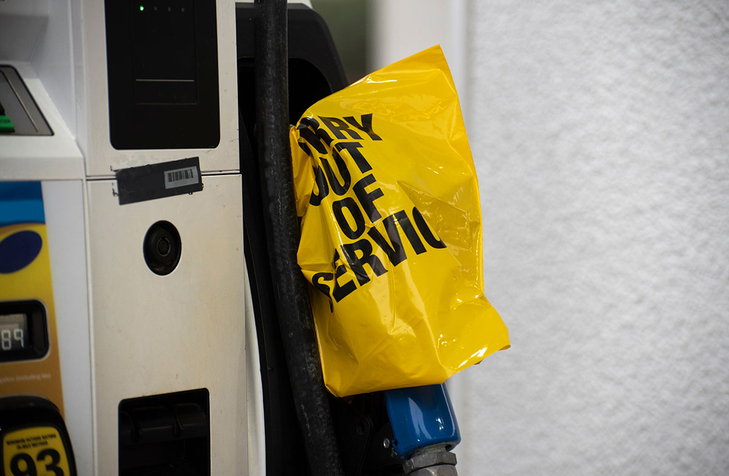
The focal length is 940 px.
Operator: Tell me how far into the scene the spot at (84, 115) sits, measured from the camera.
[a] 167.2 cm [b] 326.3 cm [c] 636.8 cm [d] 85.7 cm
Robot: [d]
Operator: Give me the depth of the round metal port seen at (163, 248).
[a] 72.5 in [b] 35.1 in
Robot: [b]
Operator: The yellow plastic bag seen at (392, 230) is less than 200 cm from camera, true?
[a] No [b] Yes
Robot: [b]
